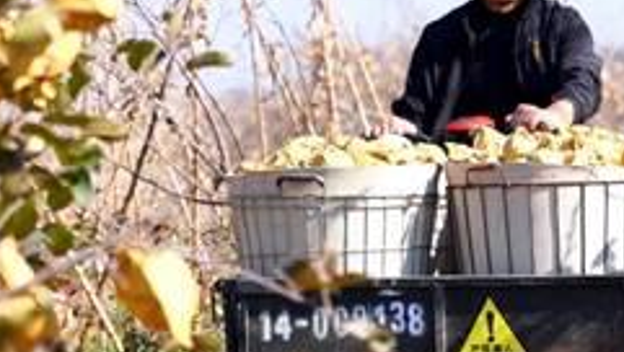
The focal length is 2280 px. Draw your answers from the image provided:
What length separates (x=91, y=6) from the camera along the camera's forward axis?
108 inches

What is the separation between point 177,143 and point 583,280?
10.5 feet

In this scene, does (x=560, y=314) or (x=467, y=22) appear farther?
(x=467, y=22)

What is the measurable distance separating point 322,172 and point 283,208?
0.14 metres

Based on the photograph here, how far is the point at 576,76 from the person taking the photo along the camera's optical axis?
6354 mm

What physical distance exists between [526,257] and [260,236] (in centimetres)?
67

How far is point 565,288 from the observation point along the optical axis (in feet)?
18.2

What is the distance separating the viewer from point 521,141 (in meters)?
5.65

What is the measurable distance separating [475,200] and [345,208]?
0.33 m

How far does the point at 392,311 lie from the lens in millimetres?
5616

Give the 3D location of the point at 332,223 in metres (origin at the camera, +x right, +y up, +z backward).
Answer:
(0.05, -0.12, -5.60)

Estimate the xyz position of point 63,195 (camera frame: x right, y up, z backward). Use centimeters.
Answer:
(-32, -3, -297)

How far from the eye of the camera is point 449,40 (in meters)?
6.65

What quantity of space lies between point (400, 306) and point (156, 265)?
286cm

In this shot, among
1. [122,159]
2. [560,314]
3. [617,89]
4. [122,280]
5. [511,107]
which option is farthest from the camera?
[617,89]

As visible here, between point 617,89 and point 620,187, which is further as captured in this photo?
point 617,89

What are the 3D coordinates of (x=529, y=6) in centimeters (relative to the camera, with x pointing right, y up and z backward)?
(63, 49, -659)

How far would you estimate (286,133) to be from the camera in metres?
9.12

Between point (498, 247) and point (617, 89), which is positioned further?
point (617, 89)

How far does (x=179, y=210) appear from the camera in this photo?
28.3ft

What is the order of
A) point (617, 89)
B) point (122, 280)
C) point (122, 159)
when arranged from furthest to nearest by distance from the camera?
point (617, 89) > point (122, 159) > point (122, 280)

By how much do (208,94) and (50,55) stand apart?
15.2ft

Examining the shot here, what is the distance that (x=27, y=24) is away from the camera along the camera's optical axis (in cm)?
261
